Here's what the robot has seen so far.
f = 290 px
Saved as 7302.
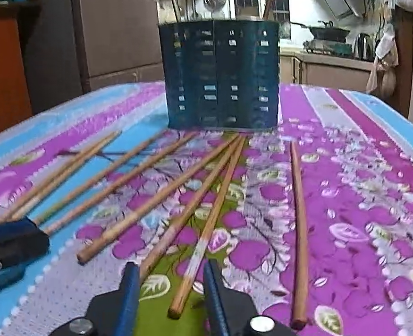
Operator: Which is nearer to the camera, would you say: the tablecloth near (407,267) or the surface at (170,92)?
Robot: The nearer one is the tablecloth near (407,267).
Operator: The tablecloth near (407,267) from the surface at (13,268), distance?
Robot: Around 24.0 cm.
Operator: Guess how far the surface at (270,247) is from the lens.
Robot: Somewhere near 16.6 cm.
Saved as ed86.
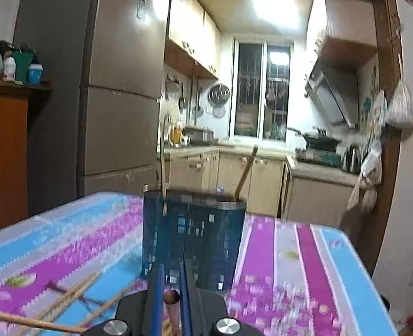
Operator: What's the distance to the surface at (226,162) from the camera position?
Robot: Estimated at 333.3 cm.
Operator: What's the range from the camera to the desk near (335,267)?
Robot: 52.2 cm or so.
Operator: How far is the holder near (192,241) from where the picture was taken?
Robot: It's 39.1 cm away.
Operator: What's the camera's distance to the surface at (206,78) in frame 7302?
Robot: It's about 34.0 cm away.
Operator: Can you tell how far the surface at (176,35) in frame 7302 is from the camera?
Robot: Depth: 32.4 cm.
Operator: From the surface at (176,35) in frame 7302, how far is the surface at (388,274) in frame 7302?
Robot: My estimate is 32.0 cm.
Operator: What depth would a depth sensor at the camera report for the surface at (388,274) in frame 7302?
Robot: I'd estimate 13.7 cm.
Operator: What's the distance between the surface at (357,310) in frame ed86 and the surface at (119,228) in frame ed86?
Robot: My estimate is 51.5 cm.
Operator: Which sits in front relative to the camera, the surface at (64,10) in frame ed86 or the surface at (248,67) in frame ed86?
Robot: The surface at (64,10) in frame ed86, by the look of it.
